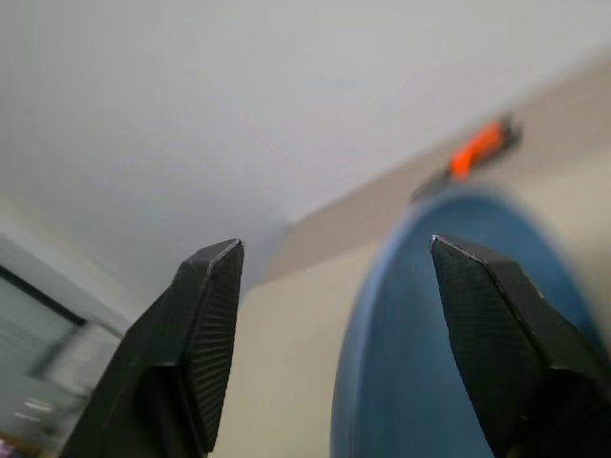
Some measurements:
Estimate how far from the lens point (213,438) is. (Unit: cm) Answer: 7.2
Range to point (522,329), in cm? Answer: 6.2
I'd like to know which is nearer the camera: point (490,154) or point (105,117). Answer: point (490,154)
